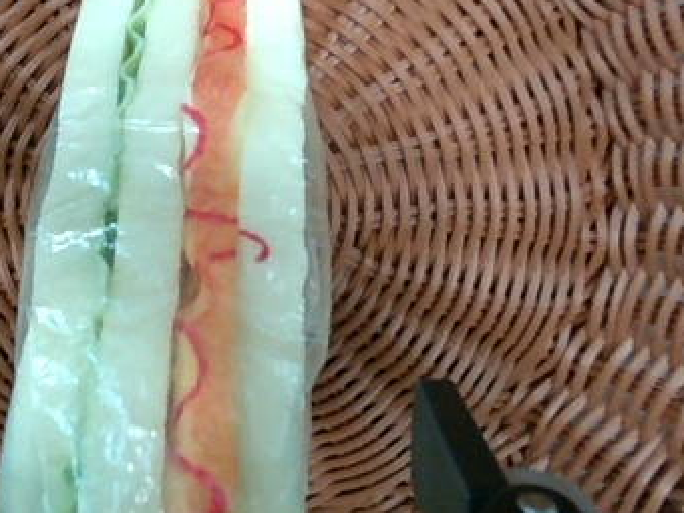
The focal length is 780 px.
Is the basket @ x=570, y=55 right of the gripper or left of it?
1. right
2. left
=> 1. right
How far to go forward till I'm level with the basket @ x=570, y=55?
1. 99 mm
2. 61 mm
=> 2. 61 mm
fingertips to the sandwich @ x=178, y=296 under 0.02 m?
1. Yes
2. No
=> 2. No
